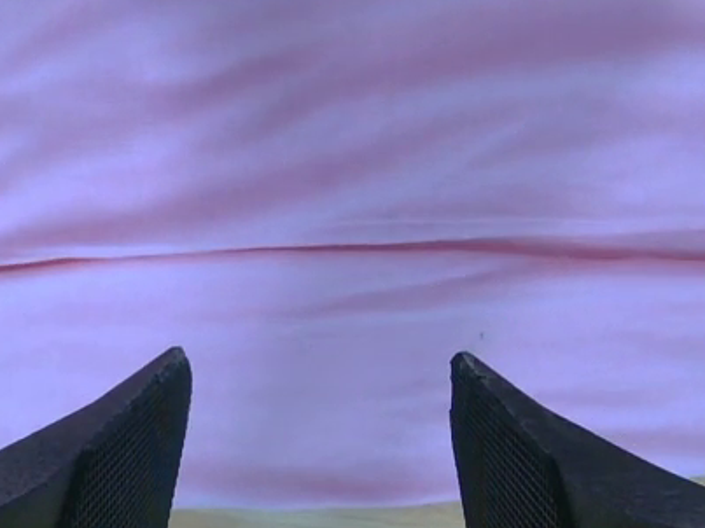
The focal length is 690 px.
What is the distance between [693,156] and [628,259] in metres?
0.04

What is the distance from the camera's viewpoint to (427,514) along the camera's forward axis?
291 mm

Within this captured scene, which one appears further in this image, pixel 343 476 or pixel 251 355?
pixel 343 476

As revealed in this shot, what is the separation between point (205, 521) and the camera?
278 mm

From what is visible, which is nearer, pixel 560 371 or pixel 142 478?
pixel 142 478

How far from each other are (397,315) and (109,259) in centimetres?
9.7

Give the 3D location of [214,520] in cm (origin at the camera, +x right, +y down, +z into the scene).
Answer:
(-5.7, 10.6, 27.8)

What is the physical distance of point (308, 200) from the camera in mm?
210

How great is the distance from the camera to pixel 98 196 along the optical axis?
201mm

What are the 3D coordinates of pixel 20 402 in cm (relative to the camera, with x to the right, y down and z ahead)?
(-11.8, 4.9, 23.6)

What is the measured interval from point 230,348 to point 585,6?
6.01 inches

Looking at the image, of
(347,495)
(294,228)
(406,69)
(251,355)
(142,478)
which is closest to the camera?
(142,478)

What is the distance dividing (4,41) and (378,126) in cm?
10.4

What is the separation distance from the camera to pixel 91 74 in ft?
0.60

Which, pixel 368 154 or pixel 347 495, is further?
pixel 347 495

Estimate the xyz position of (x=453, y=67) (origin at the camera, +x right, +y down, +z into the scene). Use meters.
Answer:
(0.028, -0.055, 0.195)

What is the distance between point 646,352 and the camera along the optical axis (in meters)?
0.26

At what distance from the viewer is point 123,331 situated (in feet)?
0.74

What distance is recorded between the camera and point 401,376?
0.25 metres

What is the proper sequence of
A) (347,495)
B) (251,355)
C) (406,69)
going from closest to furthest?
(406,69), (251,355), (347,495)

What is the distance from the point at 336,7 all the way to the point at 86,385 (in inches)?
5.99

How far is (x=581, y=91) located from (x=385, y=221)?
0.07 m

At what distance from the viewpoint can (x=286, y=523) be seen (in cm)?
28.4
